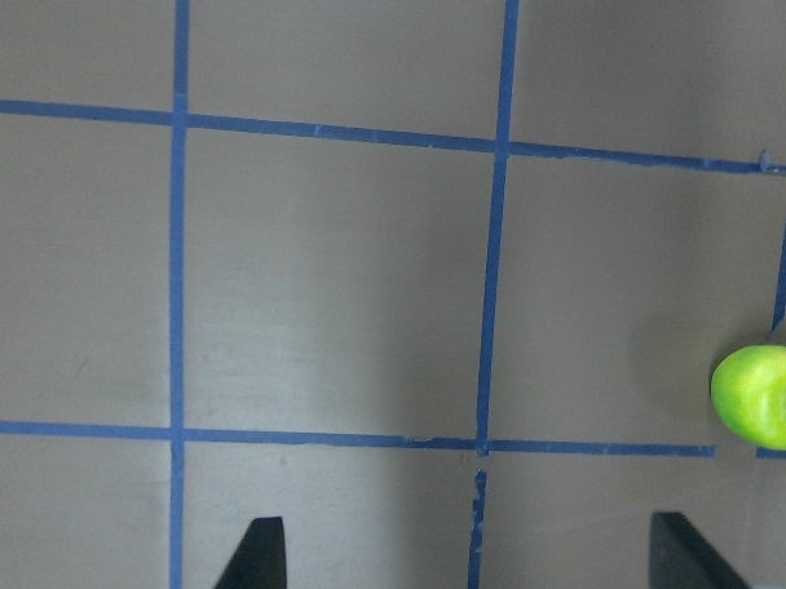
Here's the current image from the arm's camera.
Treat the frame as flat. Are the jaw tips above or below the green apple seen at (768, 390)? Below.
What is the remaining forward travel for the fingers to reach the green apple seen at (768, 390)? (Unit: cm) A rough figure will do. About 29 centimetres.
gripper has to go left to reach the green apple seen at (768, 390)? no
